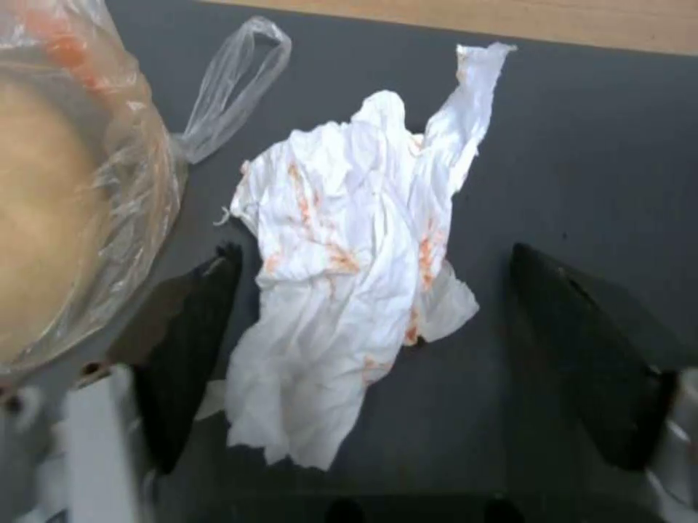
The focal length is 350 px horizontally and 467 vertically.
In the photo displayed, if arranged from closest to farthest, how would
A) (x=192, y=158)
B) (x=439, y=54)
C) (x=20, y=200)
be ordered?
(x=20, y=200), (x=192, y=158), (x=439, y=54)

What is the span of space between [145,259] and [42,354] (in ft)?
0.101

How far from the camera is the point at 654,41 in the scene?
17.9cm

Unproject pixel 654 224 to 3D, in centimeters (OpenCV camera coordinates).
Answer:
(10.8, -1.0, 12.5)

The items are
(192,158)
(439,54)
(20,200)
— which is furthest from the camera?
(439,54)

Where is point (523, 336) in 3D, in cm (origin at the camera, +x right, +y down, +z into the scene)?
(5.2, 1.7, 10.6)

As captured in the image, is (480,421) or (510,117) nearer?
(480,421)

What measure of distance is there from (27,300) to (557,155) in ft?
0.587

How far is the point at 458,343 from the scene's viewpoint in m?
0.102

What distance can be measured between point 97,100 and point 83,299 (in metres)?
0.042

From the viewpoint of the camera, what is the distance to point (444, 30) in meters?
0.171

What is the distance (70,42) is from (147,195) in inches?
1.31

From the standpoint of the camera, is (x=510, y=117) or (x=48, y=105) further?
(x=510, y=117)

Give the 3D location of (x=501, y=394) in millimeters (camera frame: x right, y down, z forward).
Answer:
(42, 28, 98)

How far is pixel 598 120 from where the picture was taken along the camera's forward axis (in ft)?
0.485

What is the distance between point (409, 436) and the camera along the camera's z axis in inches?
3.57

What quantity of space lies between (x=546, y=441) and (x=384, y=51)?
0.131 meters

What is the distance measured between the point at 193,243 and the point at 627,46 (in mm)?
216

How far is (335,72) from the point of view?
15.1 centimetres

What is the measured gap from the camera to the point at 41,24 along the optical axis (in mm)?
81

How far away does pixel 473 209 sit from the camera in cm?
12.4

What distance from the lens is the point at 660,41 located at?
0.180m

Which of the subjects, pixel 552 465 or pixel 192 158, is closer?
pixel 552 465
